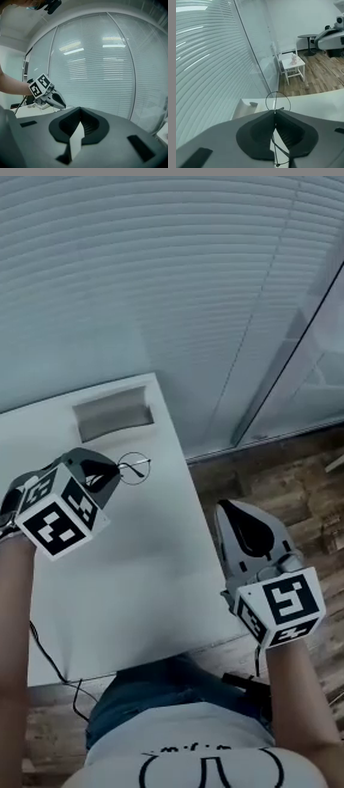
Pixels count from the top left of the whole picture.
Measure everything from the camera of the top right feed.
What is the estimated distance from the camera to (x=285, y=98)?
277mm

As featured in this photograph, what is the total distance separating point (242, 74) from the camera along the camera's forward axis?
50.6 cm

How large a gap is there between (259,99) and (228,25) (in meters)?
0.519

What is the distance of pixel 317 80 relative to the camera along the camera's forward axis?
103.0 cm

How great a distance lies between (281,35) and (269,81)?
7.417 feet

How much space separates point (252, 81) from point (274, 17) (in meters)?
2.688

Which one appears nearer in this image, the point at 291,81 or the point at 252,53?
the point at 252,53

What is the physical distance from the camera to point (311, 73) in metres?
1.217

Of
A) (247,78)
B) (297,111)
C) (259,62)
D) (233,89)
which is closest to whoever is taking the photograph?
(297,111)

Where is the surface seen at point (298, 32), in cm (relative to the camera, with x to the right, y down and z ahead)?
(138.4, -201.1, 185.5)

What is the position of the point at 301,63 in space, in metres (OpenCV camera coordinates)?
(0.710, -0.365, 0.991)

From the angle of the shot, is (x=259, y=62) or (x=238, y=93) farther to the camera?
(x=259, y=62)

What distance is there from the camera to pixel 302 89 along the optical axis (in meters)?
1.071

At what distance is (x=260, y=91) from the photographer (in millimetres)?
725

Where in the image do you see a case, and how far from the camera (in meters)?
[243,107], 0.313 meters

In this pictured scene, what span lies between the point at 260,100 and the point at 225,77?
0.234 metres

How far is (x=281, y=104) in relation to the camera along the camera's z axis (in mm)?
263

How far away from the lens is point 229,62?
1.321ft
